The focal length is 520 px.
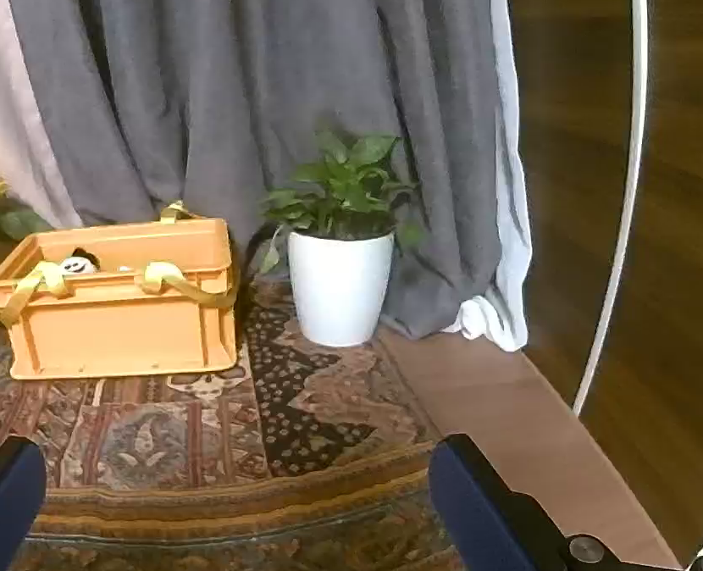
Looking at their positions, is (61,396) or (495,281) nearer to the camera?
(61,396)

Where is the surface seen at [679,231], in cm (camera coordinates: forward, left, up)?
(41.1, -30.8, 4.9)

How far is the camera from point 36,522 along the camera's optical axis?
0.371 m

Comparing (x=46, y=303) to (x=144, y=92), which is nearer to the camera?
(x=46, y=303)

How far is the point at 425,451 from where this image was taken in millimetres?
516

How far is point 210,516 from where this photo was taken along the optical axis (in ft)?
1.362

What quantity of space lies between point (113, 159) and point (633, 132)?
0.665 m

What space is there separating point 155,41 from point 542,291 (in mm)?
625

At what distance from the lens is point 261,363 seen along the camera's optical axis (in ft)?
2.135

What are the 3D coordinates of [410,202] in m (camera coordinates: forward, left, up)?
(0.699, -0.081, 0.110)

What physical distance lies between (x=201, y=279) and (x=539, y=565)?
53.0cm

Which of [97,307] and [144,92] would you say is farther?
[144,92]

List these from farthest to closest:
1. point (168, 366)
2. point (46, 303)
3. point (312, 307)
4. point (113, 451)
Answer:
point (312, 307)
point (168, 366)
point (46, 303)
point (113, 451)

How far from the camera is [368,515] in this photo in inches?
17.08

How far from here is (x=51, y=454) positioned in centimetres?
45.4

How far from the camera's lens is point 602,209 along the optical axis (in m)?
0.526

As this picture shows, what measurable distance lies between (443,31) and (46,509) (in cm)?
67.9

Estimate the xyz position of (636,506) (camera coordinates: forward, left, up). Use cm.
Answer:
(44.7, -30.7, -21.7)

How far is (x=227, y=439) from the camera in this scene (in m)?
0.514

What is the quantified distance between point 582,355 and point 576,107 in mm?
283

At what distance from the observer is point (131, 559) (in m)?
0.359

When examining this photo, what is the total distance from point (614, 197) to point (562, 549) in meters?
0.511

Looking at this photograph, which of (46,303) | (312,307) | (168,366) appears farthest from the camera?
(312,307)
